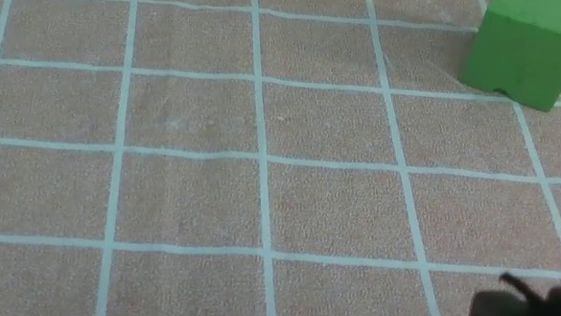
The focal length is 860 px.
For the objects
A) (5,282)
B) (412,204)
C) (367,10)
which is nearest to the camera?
(5,282)

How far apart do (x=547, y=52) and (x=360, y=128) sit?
2.81 inches

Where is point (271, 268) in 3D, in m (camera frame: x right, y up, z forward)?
(-0.003, -0.033, 0.260)

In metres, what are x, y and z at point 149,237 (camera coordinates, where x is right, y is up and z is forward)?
(-0.040, -0.024, 0.260)

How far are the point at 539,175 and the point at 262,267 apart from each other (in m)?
0.109

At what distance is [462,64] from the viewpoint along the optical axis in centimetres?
34.4

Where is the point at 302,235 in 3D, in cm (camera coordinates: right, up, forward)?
(0.7, -2.4, 27.1)

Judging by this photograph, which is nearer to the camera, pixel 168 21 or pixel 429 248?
pixel 429 248

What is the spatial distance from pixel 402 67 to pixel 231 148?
3.26 inches

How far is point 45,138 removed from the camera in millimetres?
280

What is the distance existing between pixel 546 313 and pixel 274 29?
0.243 meters

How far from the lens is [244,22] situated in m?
0.340

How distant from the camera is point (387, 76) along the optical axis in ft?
1.086

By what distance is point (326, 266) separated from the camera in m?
0.264

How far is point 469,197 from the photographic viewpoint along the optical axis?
0.295m

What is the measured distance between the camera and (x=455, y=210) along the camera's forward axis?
28.9 centimetres

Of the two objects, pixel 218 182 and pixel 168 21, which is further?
pixel 168 21

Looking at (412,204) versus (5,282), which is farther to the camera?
(412,204)

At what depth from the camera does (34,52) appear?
1.009 feet

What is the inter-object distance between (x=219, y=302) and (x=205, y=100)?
85mm

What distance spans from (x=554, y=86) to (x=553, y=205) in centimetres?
4.9

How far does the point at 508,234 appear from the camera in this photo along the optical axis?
0.940 ft

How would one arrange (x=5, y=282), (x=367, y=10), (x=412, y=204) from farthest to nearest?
(x=367, y=10)
(x=412, y=204)
(x=5, y=282)
